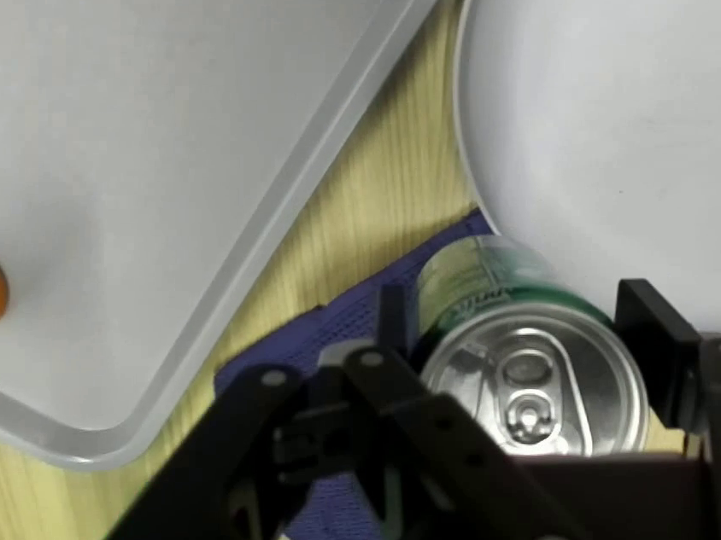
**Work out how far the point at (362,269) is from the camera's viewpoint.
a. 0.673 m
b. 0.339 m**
b

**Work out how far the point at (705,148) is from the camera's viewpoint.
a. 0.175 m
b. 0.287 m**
b

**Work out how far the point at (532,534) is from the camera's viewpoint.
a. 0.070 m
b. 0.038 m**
a

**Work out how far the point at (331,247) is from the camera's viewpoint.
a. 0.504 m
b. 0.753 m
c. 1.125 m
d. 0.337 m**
d

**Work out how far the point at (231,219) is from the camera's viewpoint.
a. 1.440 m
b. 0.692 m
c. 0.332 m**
c

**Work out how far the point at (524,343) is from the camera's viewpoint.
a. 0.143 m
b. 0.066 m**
a

